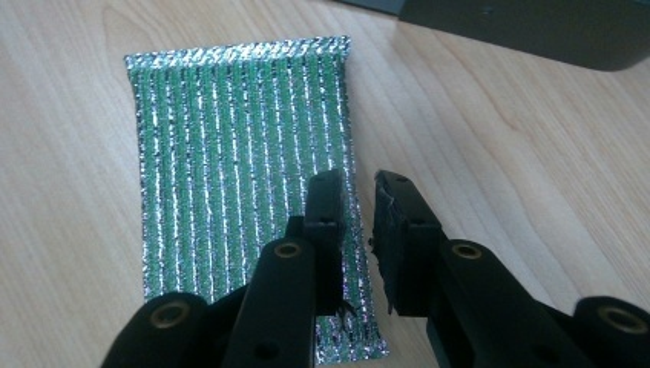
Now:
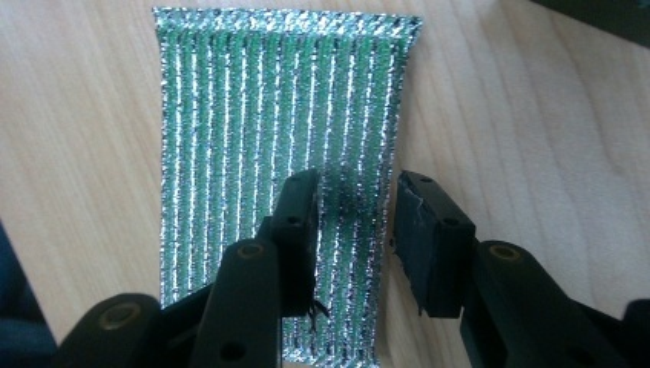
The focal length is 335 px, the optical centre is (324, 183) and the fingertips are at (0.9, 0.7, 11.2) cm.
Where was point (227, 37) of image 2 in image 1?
[196, 69]
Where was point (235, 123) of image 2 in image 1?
[211, 136]
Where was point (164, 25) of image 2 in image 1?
[136, 67]
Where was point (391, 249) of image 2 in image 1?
[370, 248]
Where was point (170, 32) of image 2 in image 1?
[143, 72]
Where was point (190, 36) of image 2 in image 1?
[162, 72]
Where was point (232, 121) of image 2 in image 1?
[208, 135]
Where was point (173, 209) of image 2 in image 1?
[157, 227]
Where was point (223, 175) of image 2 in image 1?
[204, 184]
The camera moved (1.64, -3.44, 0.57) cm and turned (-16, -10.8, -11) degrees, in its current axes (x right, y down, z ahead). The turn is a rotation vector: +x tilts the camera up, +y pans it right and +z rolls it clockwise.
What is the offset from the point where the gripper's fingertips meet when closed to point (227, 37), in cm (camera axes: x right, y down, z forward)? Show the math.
Same point in image 1: (196, 69)
Lens distortion: small
Without the rotation = (196, 69) rotated by (16, 10.8, 11) degrees = (286, -60)
Disparity in y = -60 − 37 = -97 px
Pixels from centre = -60 − 183 = -243 px
Depth = (focal length × move down − pixels from centre × move ahead) ÷ disparity = (335 × (-3.44) − (-243) × 0.57) ÷ (-97) = (-1152.4 − (-138.51)) ÷ (-97) = -1013.89 ÷ (-97) = 10.5 cm
Right of the camera = (x − centre x) × depth ÷ focal length = (227 − 324) × 10.5 ÷ 335 = -3.0 cm
Down from the camera = (y − centre y) × depth ÷ focal length = (37 − 183) × 10.5 ÷ 335 = -4.6 cm
Offset = (right, down, depth) − fingertips = (-3.0, -4.6, 10.5) − (0.9, 0.7, 11.2) = (-3.9, -5.3, -0.7) cm
Between the fingers? no
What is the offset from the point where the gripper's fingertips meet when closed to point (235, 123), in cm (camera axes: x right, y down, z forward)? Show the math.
Same point in image 1: (211, 136)
Lens distortion: small
Without the rotation = (211, 136) rotated by (16, 10.8, 11) degrees = (292, 22)
Disparity in y = 22 − 123 = -101 px
Pixels from centre = 22 − 183 = -161 px
Depth = (focal length × move down − pixels from centre × move ahead) ÷ disparity = (335 × (-3.44) − (-161) × 0.57) ÷ (-101) = (-1152.4 − (-91.77)) ÷ (-101) = -1060.63 ÷ (-101) = 10.5 cm
Right of the camera = (x − centre x) × depth ÷ focal length = (235 − 324) × 10.5 ÷ 335 = -2.8 cm
Down from the camera = (y − centre y) × depth ÷ focal length = (123 − 183) × 10.5 ÷ 335 = -1.9 cm
Offset = (right, down, depth) − fingertips = (-2.8, -1.9, 10.5) − (0.9, 0.7, 11.2) = (-3.7, -2.6, -0.7) cm
Between the fingers? no
